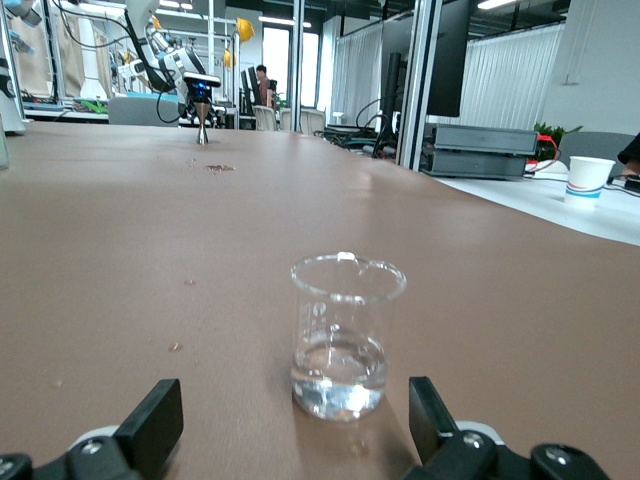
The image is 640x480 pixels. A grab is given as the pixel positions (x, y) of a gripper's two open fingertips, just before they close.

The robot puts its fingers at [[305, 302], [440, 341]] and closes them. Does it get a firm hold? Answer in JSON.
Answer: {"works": false, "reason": "finger_hits_object"}

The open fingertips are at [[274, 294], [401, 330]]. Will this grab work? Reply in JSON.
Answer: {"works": true}

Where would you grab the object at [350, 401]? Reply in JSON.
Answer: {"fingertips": [[272, 300], [402, 328]]}

